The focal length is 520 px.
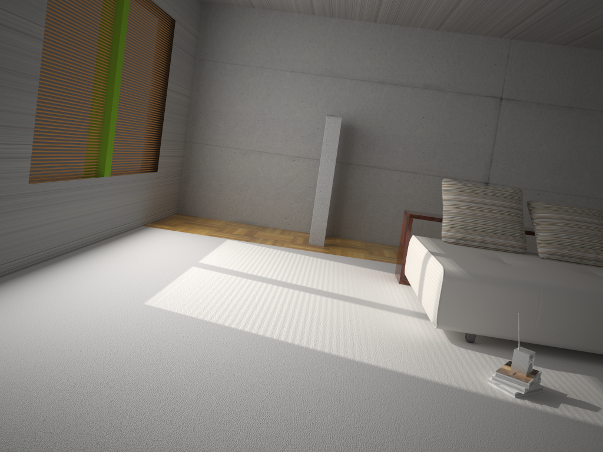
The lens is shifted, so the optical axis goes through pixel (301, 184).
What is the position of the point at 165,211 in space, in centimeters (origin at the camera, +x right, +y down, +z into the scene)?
(-189, 38, 726)

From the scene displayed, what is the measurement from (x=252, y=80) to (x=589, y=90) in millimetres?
4768

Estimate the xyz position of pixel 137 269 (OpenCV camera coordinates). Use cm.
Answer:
(-139, 73, 442)

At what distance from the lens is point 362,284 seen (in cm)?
500

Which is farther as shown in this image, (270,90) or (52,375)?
(270,90)

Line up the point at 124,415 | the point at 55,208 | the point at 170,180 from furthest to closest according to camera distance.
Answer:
the point at 170,180, the point at 55,208, the point at 124,415

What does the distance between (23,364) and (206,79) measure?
18.7 ft

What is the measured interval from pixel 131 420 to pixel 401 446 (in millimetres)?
1142

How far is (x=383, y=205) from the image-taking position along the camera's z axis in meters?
7.59

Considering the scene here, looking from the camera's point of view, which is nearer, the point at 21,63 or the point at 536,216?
the point at 21,63

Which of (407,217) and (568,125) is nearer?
(407,217)

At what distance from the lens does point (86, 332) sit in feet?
9.74

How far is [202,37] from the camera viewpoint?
25.0ft

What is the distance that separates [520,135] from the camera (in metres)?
7.39

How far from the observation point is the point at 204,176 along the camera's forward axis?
7.75 metres

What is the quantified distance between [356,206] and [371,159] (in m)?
0.72

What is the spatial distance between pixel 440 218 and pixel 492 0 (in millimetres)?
2599

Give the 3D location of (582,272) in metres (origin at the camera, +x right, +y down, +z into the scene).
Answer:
(2.31, 0.73, 4.28)

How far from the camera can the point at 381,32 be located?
7451 millimetres

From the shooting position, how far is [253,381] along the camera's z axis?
265 cm

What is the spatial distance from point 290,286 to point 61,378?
2389 millimetres

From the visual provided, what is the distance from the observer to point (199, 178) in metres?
7.76

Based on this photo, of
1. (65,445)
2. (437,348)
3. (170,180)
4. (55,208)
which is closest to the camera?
(65,445)
